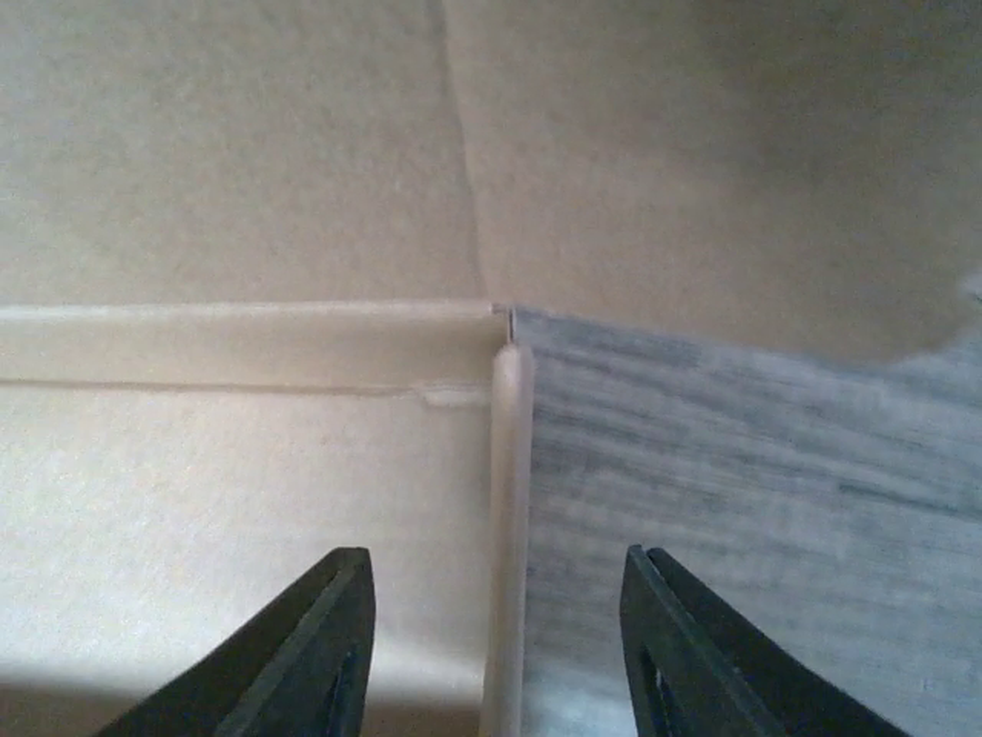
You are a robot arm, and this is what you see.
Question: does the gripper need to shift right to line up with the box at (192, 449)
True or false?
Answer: false

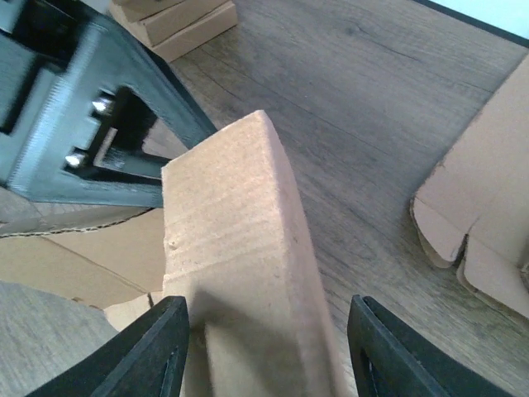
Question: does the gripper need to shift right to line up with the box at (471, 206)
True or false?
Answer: true

